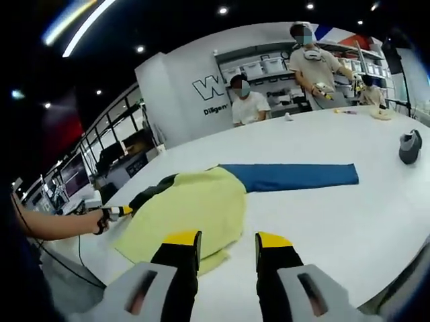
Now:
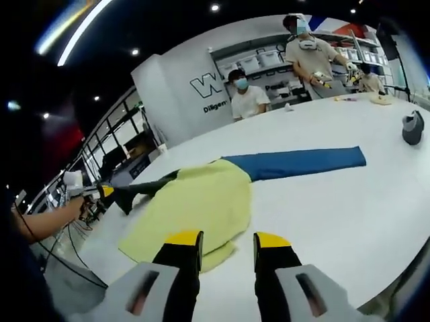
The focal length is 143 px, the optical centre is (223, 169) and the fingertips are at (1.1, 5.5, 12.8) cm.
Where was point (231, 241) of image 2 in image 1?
[224, 249]
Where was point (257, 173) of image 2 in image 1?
[252, 184]
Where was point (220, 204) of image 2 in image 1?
[215, 213]
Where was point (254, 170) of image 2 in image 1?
[250, 181]
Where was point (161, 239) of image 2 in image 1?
[158, 241]
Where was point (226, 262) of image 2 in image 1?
[218, 268]
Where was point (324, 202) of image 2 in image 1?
[315, 218]
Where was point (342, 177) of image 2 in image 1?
[335, 193]
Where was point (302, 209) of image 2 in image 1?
[293, 223]
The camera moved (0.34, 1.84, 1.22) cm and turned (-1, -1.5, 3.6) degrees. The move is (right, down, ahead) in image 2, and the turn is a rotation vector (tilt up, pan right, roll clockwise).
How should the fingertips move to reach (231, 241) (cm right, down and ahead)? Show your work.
In image 1: (224, 249)
Lens distortion: too large to triangulate
Estimated depth ≈ 21.8 cm
Right of the camera ≈ 1.3 cm
Down from the camera ≈ 12.2 cm
Offset = (right, down, depth) - fingertips = (1.3, 12.2, 21.8) - (1.1, 5.5, 12.8) = (0.2, 6.7, 9.0) cm
Is that point where the fingertips would close? no
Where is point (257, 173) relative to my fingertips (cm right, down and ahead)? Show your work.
In image 1: (252, 184)
Lens distortion: small
Without the rotation = (252, 184) rotated by (1, 1.5, -3.6) degrees = (257, 180)
Shift in y = 180 - 173 = 7 px, too small to triangulate
Estimated depth ≈ 35.7 cm
Right of the camera ≈ 8.7 cm
Down from the camera ≈ 1.1 cm
Offset = (right, down, depth) - fingertips = (8.7, 1.1, 35.7) - (1.1, 5.5, 12.8) = (7.6, -4.4, 22.9) cm
Is that point where the fingertips would close? no
